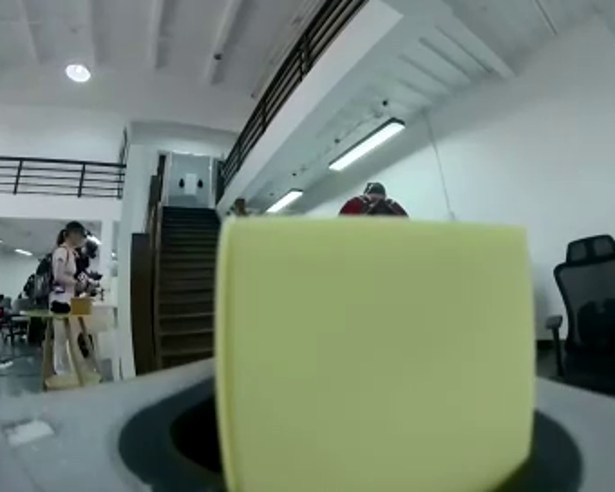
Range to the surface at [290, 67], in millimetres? Depth: 3138 mm.
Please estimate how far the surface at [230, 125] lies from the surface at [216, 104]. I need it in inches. About 28.9 in apart.
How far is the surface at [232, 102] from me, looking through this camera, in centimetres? About 701.6 cm.
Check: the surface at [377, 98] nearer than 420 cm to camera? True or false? true
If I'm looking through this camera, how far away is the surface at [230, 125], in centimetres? The depth is 702.5 cm.
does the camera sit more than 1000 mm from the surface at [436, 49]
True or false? true
